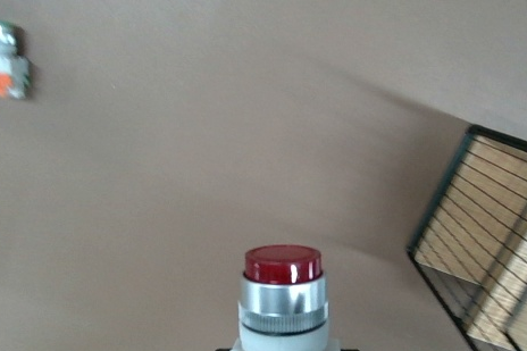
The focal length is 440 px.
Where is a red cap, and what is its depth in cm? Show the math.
Location: (284, 267)
Edges: (245, 264), (320, 264)
Apparent span = 320 - 245 = 75 px
Real span: about 2.2 cm
Distance = focal length * real span / apparent span = 440 * 2.2 / 75 = 12.9 cm
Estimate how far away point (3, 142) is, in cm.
43.5
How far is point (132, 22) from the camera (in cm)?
40.5
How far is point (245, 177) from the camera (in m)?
0.46
